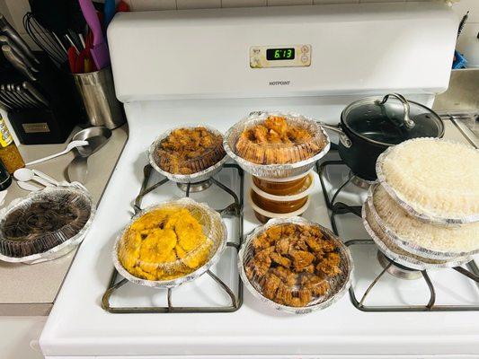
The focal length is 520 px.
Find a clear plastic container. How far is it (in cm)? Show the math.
Position in the image: (295, 265)
Edge pixels: (239, 253), (350, 277)
Apparent size = √((350 − 239)² + (277 − 253)²) = 114 px
Physical size ≈ 20.9 cm
Depth = focal length × physical size / apparent size = 520 × 20.9 / 114 = 95.3 cm
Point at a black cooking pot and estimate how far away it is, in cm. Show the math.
Position in the image: (381, 129)
Edge pixels: (339, 145), (431, 109)
Apparent size = √((431 − 339)² + (145 − 109)²) = 99 px
Physical size ≈ 22.0 cm
Depth = focal length × physical size / apparent size = 520 × 22.0 / 99 = 115.6 cm
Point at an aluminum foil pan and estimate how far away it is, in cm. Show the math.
Position in the image: (208, 223)
Edge pixels: (119, 272), (223, 223)
Apparent size = √((223 − 119)² + (272 − 223)²) = 115 px
Physical size ≈ 23.0 cm
Depth = focal length × physical size / apparent size = 520 × 23.0 / 115 = 104.0 cm
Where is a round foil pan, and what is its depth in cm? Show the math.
Position in the image: (297, 309)
Edge pixels: (239, 252), (350, 282)
Apparent size = √((350 − 239)² + (282 − 252)²) = 115 px
Physical size ≈ 20.9 cm
Depth = focal length × physical size / apparent size = 520 × 20.9 / 115 = 94.5 cm
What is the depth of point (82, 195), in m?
1.14
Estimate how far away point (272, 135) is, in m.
1.09
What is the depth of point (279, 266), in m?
0.96
